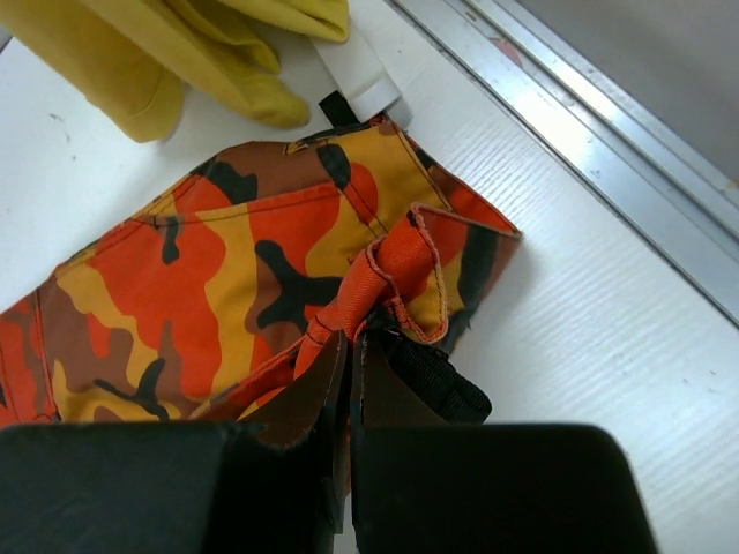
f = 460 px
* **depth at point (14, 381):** 38 centimetres.
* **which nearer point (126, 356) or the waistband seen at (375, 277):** The waistband seen at (375, 277).
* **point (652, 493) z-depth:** 22 centimetres.
